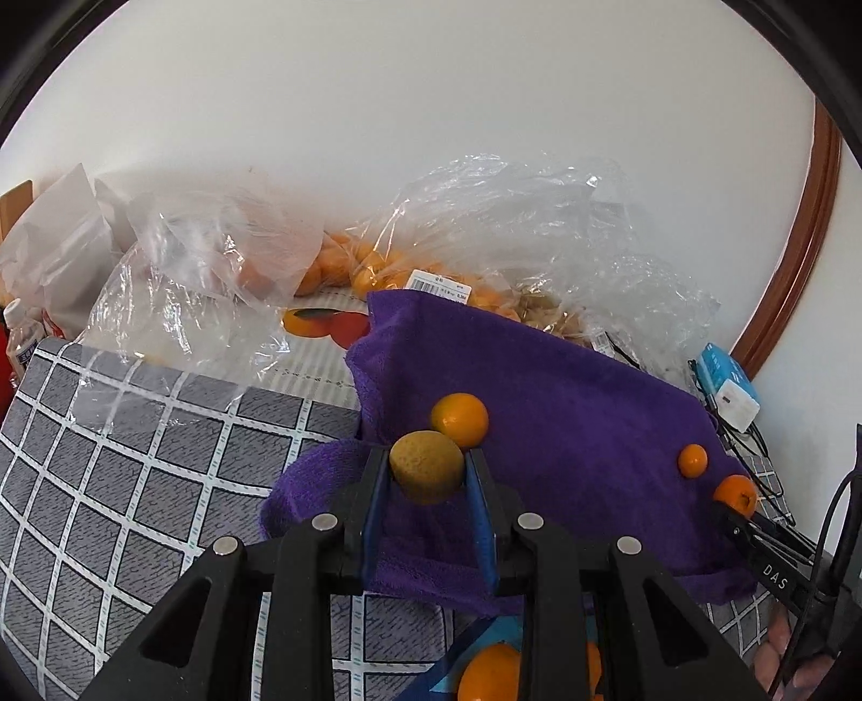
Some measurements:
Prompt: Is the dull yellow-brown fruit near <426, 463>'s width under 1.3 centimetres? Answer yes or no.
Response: no

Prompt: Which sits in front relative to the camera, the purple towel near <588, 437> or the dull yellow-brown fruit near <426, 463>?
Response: the dull yellow-brown fruit

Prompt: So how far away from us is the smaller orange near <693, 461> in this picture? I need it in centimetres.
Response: 21.3 centimetres

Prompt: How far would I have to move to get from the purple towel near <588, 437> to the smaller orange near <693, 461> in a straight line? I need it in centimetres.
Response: 11.4 centimetres

